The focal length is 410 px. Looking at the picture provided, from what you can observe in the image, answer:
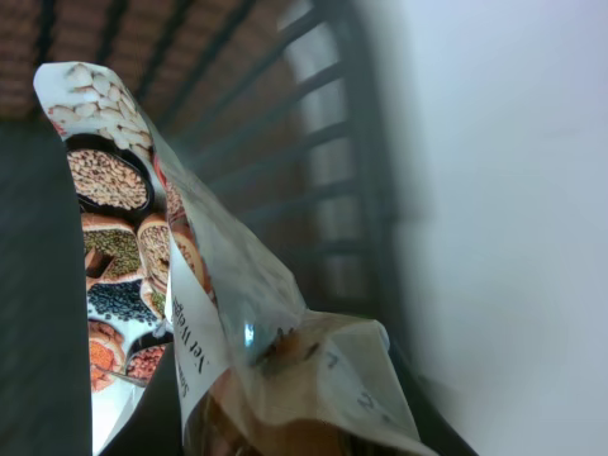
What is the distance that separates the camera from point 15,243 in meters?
0.320

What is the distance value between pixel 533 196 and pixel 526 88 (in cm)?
9.1

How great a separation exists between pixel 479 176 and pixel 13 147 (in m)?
0.385

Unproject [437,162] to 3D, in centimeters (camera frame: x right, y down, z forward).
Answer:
(11.5, -5.6, 35.6)

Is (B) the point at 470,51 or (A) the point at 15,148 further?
(B) the point at 470,51

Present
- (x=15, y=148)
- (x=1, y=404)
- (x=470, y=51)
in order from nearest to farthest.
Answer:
(x=1, y=404)
(x=15, y=148)
(x=470, y=51)

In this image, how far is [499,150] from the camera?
1.135 ft

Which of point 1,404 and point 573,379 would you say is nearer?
point 1,404

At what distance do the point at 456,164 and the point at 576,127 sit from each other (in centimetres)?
9.6

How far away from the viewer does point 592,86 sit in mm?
335

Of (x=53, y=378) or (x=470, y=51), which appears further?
(x=470, y=51)

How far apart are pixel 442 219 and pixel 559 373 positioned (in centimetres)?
15.1

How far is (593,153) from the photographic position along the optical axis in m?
0.332

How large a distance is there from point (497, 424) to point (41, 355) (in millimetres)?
372

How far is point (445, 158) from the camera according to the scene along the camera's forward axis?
35.5cm

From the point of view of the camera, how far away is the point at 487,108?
0.350m

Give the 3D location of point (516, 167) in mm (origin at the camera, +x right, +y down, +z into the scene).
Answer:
(175, -50, 343)

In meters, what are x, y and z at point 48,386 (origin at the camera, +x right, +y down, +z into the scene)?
(-0.202, 0.126, 0.317)

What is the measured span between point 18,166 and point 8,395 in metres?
0.179

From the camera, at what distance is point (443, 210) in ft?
1.159

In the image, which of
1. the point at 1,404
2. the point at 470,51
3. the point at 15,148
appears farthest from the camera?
the point at 470,51

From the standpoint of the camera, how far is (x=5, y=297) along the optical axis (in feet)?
1.023

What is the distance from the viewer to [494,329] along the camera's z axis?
34.2 cm
